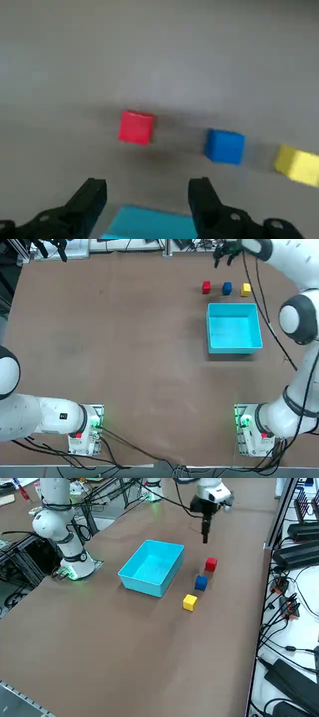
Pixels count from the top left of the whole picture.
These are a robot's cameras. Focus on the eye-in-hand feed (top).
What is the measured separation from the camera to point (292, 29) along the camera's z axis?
13.08 inches

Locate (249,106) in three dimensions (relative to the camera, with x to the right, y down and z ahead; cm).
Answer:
(16.3, -2.8, 35.2)

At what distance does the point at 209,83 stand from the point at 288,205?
0.283 metres

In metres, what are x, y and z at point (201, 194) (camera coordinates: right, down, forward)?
(0.024, 0.043, 0.113)

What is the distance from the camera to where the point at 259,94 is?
1.143 feet

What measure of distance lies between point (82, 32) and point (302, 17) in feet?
1.265

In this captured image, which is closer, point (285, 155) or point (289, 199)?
point (285, 155)

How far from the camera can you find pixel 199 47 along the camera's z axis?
34.1cm

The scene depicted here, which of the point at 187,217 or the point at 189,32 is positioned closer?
the point at 189,32

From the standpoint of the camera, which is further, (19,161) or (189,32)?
(19,161)

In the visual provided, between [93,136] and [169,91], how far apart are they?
0.552ft

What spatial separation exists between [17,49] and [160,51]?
0.264 m

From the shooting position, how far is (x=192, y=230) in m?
0.342

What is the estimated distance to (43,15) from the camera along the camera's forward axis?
0.342 meters

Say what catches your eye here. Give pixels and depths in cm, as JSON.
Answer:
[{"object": "red block", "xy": [136, 128], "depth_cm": 31.9}]

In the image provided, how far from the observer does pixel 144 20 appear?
1.109 feet

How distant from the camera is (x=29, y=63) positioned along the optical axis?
0.354 meters

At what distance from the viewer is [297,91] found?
345 mm
